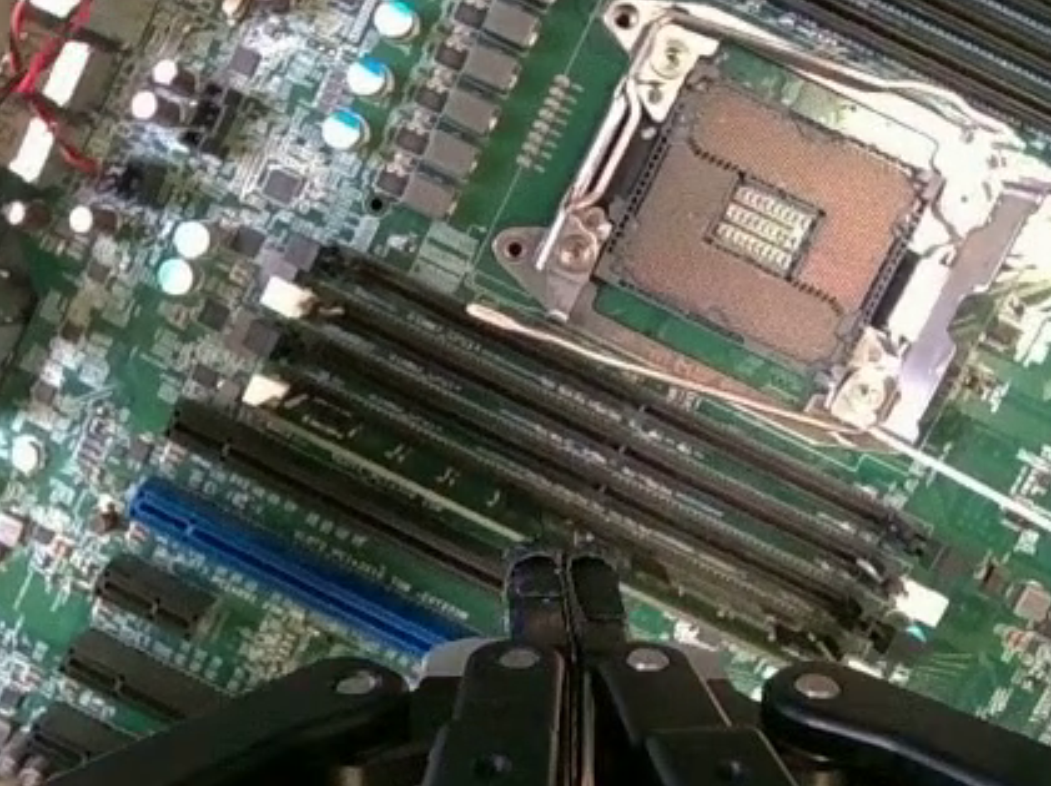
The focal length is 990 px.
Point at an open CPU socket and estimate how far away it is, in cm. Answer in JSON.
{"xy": [762, 218], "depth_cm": 21.5}
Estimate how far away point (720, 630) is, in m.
0.217
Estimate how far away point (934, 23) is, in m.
0.208
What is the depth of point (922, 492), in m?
0.217
